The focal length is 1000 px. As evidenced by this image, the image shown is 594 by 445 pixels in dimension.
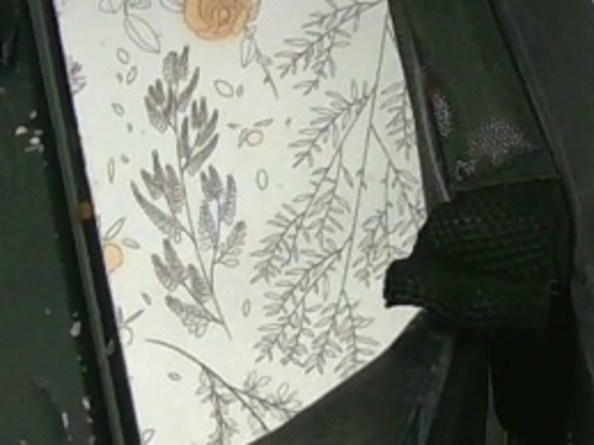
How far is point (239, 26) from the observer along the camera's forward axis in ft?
1.293

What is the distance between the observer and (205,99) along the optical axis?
1.279ft

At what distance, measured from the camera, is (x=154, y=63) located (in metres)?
0.398

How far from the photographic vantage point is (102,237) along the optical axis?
386 mm

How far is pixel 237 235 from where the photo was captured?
0.374 metres

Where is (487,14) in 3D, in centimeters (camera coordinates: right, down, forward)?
(2.7, -3.0, 14.1)

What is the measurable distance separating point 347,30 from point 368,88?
2.5cm

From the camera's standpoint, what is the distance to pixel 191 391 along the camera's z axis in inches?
14.37

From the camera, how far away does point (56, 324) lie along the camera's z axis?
1.249 ft

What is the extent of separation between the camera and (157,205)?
0.384m

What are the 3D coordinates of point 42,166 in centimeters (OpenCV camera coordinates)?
(-9.1, -2.1, 39.7)

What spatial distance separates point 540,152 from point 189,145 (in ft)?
0.861

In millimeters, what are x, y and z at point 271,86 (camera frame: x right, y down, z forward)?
(-8, -52, 385)

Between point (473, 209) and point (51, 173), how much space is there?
284 mm

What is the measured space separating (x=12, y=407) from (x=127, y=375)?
0.040 m

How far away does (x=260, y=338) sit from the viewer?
0.363 meters

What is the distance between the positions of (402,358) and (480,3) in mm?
60

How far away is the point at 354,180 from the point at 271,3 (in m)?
0.080
